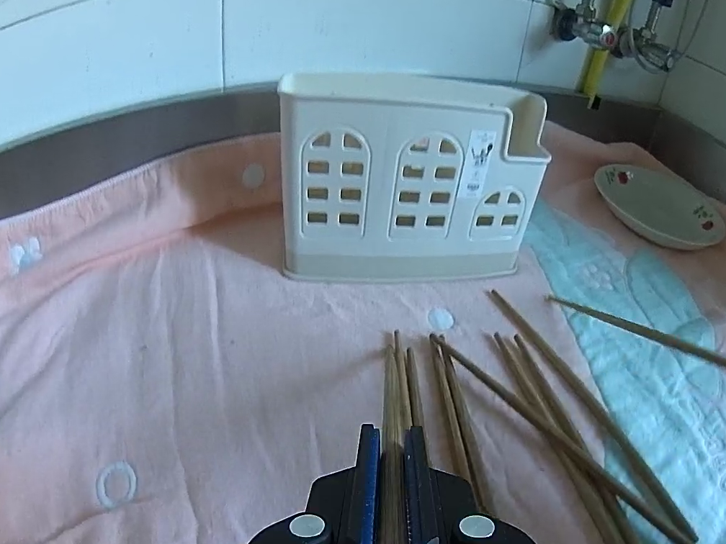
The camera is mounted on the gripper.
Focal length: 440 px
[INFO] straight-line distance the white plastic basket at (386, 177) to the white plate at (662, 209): 42.1 cm
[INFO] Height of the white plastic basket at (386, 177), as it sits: 14.0 cm
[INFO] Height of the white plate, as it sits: 3.6 cm
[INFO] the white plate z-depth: 49.0 cm
